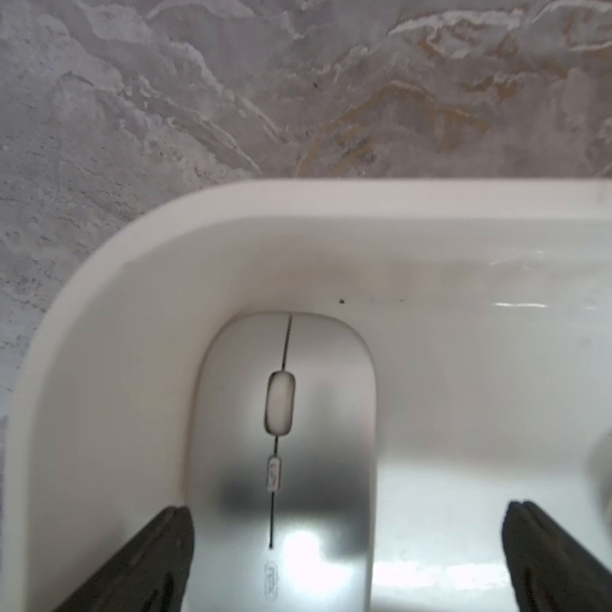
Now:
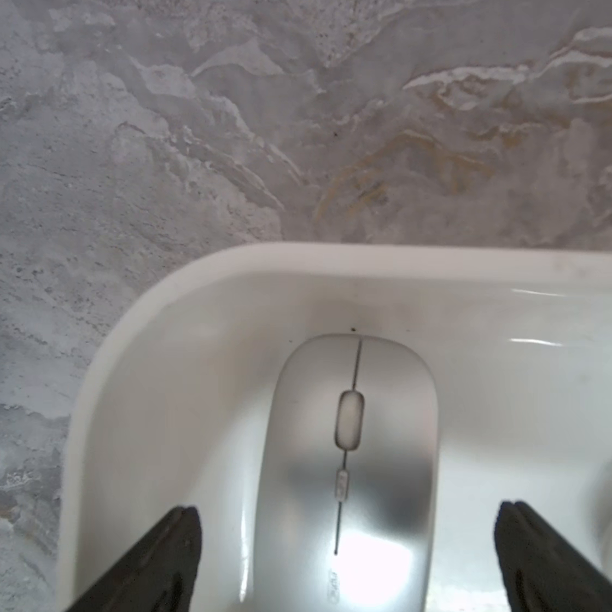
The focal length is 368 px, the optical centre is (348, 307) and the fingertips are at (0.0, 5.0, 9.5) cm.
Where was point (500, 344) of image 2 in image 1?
[487, 309]
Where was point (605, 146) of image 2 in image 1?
[603, 97]
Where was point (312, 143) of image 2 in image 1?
[289, 95]
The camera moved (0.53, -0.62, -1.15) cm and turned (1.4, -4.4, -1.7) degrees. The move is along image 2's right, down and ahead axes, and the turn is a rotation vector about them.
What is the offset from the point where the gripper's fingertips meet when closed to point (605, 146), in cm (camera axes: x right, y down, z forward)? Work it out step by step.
Same point in image 1: (603, 97)
Lens distortion: small
Without the rotation = (603, 97) rotated by (-1.4, 4.4, 1.7) degrees = (650, 105)
Disparity in x = 650 - 605 = 45 px
Pixels from centre = 650 - 348 = 302 px
Depth = (focal length * move right - pixels from centre * move ahead) / disparity = (368 * 0.53 - 302 * (-1.15)) / 45 = (195.04 - (-347.3)) / 45 = 542.34 / 45 = 12.1 cm
Right of the camera ~ 8.5 cm
Down from the camera ~ -5.0 cm
From the fingertips = (right, down, depth) - fingertips = (8.5, -5.0, 12.1) - (0.0, 5.0, 9.5) = (8.5, -10.0, 2.6) cm
Between the fingers? no
